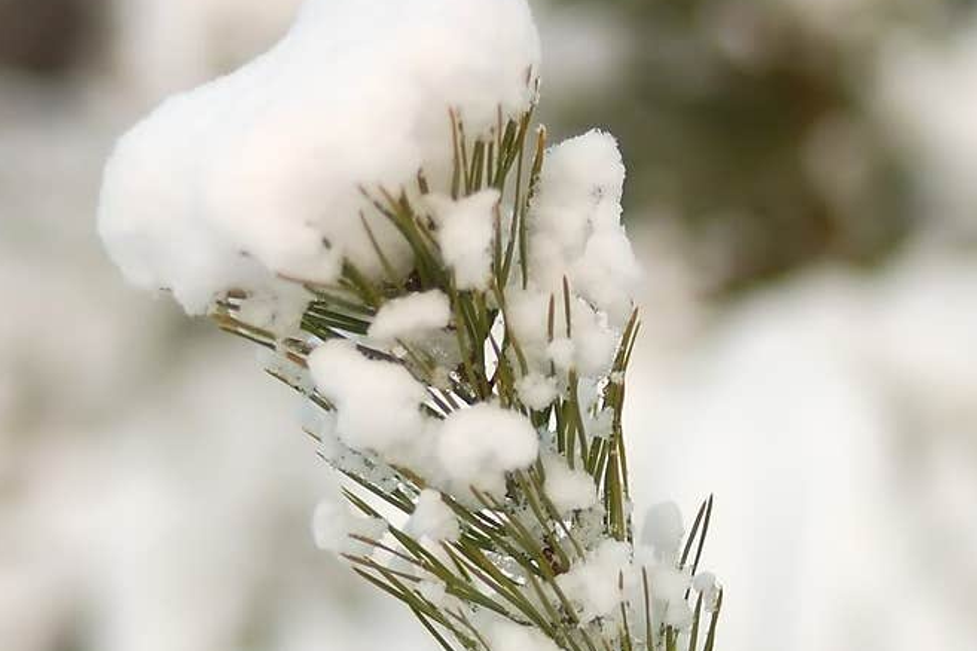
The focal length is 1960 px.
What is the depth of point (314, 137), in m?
0.293
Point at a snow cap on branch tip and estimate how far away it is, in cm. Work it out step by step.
Pixel: (317, 134)
Edge pixels: (115, 262), (524, 2)
Apparent span = sqrt((524 - 115)^2 + (262 - 2)^2) = 485 px
Actual span ≈ 7.5 cm
Distance = focal length * actual span / apparent span = 1960 * 7.5 / 485 = 30.3 cm
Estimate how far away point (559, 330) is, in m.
0.322
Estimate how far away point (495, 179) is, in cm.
31.5
